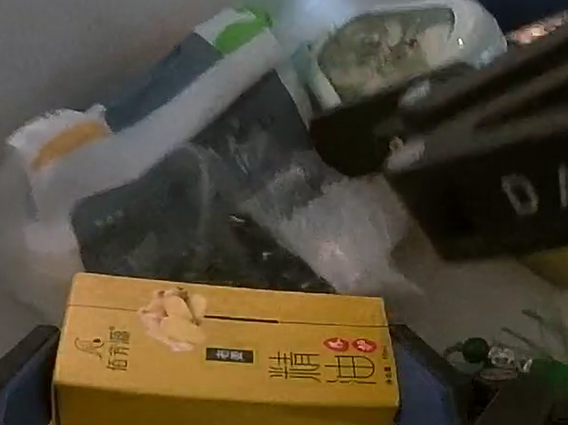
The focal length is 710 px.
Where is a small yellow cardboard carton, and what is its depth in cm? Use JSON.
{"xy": [184, 373], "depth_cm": 12.4}
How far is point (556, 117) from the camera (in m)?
0.081
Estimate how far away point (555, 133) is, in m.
0.078
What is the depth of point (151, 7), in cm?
22.5
